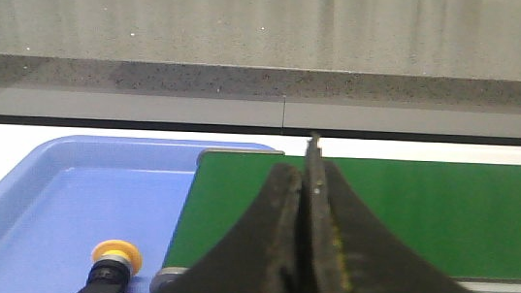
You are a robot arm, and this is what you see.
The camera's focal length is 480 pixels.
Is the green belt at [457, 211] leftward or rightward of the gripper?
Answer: right
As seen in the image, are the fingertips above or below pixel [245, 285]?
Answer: above
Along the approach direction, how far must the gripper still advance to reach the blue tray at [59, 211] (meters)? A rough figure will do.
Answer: 0.28 meters
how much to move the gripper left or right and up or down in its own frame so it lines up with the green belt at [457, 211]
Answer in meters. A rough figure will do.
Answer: right 0.12 meters, down 0.15 meters
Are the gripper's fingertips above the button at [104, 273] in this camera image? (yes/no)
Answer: yes
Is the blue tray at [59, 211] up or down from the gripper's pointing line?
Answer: down
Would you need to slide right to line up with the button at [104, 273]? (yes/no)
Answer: no
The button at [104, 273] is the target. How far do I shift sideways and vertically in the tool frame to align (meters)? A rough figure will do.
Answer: left 0.14 meters, down 0.17 meters
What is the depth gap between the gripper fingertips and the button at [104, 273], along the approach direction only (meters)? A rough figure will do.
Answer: 0.18 meters
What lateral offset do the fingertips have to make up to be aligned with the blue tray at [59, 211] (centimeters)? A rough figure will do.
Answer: left 22 centimeters
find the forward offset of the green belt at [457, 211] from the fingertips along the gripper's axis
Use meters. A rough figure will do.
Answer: 0.22 meters
